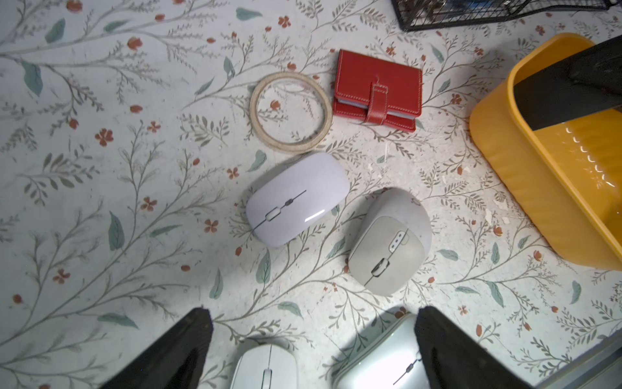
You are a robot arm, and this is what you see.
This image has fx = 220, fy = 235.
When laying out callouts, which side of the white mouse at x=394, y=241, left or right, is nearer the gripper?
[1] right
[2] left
[2]

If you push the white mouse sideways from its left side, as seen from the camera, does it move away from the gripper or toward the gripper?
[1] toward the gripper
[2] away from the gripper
[2]

